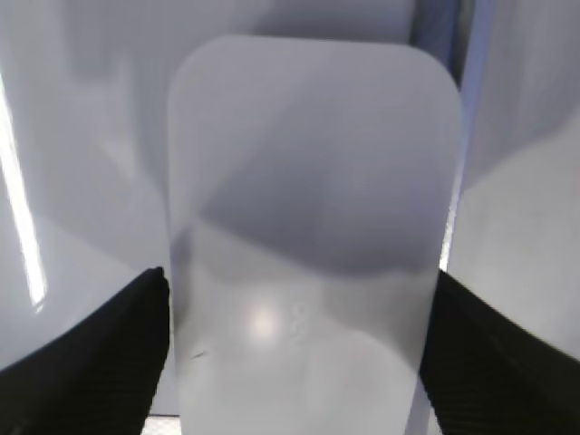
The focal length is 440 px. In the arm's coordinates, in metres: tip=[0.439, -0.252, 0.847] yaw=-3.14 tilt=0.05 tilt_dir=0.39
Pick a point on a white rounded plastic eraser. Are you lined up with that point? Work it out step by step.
White rounded plastic eraser: at (308, 227)
Spot straight below the gripper: (287, 294)
Error right in the image ~ 0.004 m
Error up in the image ~ 0.028 m
Image right, in the arm's axes = (cos(yaw), sin(yaw)) = (cos(-3.14), sin(-3.14)) = (-1.000, -0.002)
Image up, in the arm's axes = (-sin(yaw), cos(yaw)) = (0.002, -1.000)
Move = error right * image right + error up * image up = 0.004 * (-1.000, -0.002) + 0.028 * (0.002, -1.000) = (-0.004, -0.028) m
Target = tip + move = (0.439, -0.252) + (-0.004, -0.028) = (0.435, -0.280) m
Distance to move = sqrt((-0.004)**2 + (-0.028)**2) = 0.028 m
Lined up (within 0.02 m)? 0.028 >= 0.02, so no
